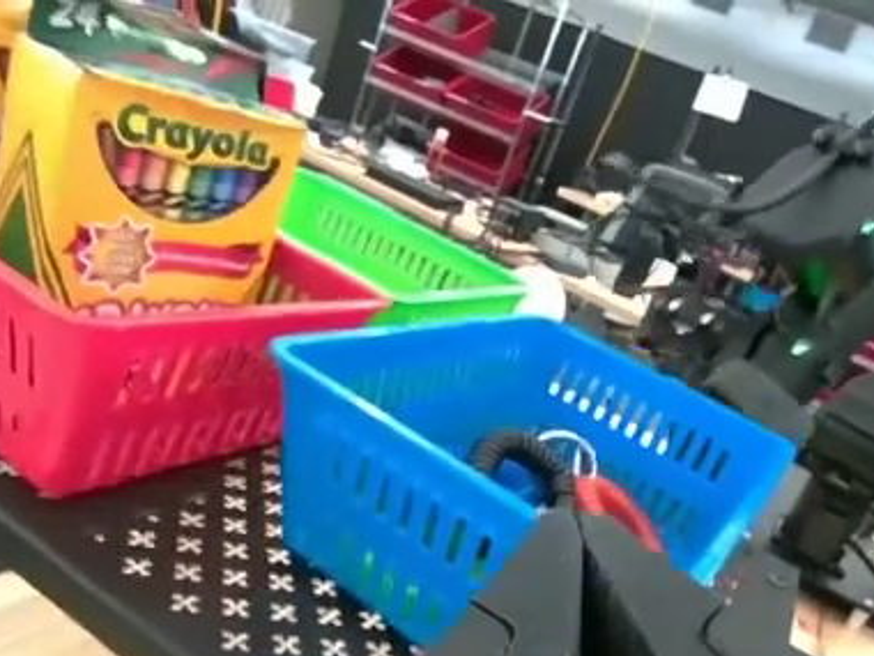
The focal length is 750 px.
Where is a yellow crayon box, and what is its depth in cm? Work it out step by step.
Location: (148, 157)
Endpoints: (4, 140), (290, 187)
Size in the image = √((290 − 4)² + (187 − 140)²) = 290 px
Physical size ≈ 7.5 cm
Distance = focal length × physical size ÷ size in the image = 750 × 7.5 ÷ 290 = 19.4 cm
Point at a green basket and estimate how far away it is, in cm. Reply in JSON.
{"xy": [373, 231], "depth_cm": 37.6}
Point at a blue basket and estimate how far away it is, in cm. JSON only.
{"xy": [408, 525], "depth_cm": 17.0}
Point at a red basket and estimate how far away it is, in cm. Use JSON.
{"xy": [106, 401], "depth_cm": 17.2}
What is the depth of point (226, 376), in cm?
19.9
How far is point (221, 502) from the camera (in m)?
0.211
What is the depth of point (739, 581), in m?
0.287
